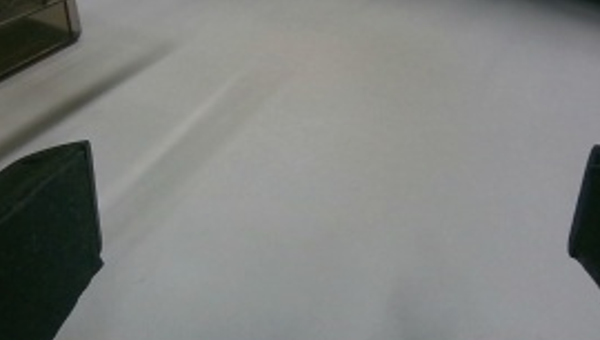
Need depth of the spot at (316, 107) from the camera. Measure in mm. 245 mm
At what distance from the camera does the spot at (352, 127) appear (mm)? 235 mm
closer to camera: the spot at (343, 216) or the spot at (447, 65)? the spot at (343, 216)
